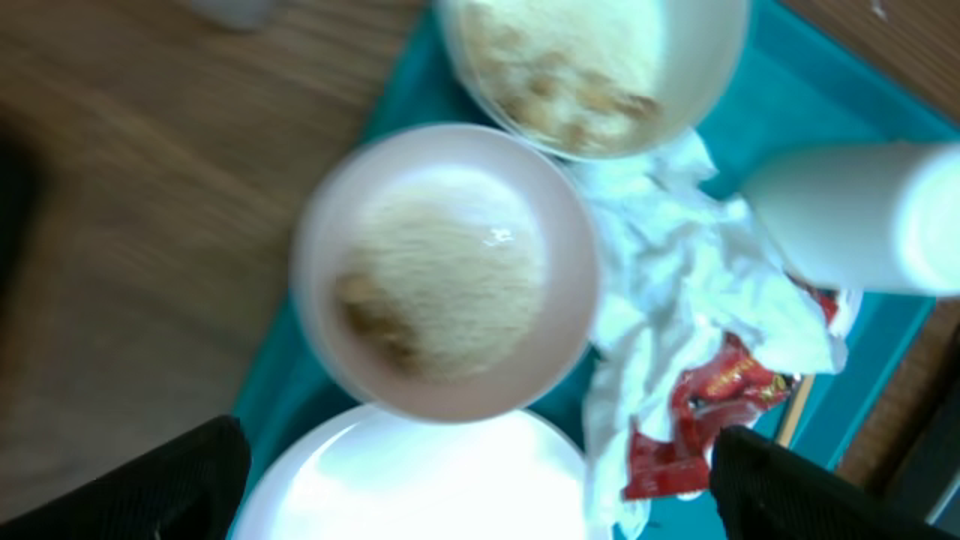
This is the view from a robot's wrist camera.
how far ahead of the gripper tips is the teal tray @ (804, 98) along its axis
19.4 cm
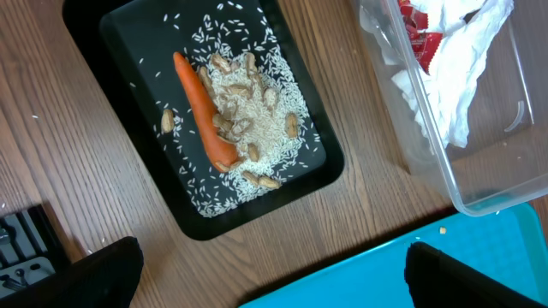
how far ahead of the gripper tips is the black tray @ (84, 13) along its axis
25.1 cm
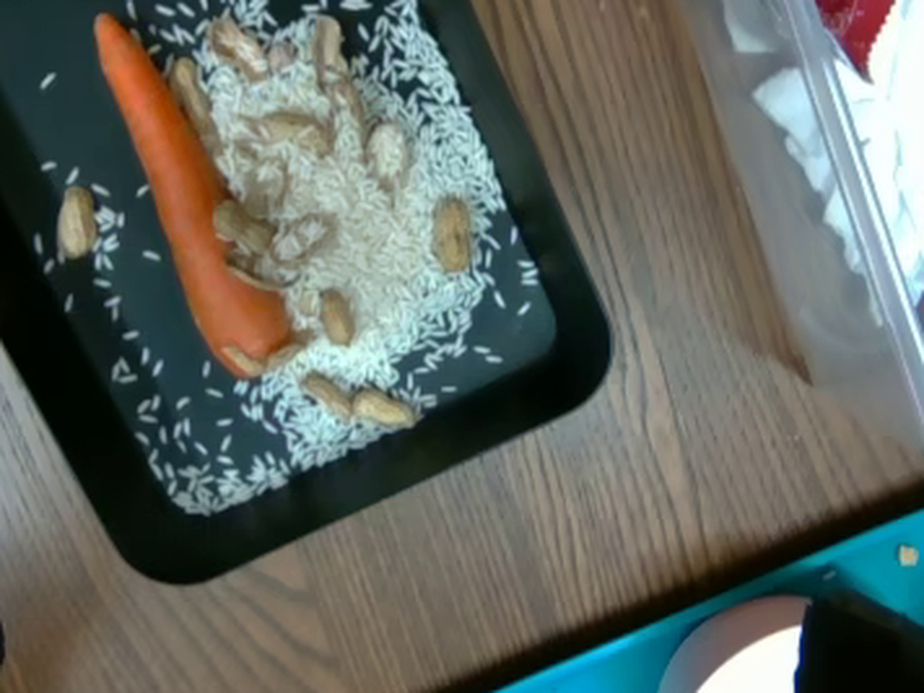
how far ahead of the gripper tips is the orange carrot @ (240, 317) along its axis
20.3 cm
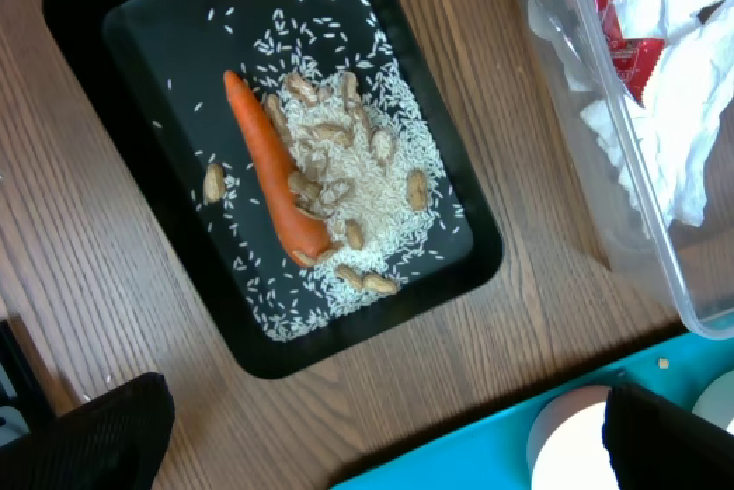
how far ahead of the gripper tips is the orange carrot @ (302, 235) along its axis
20.3 cm
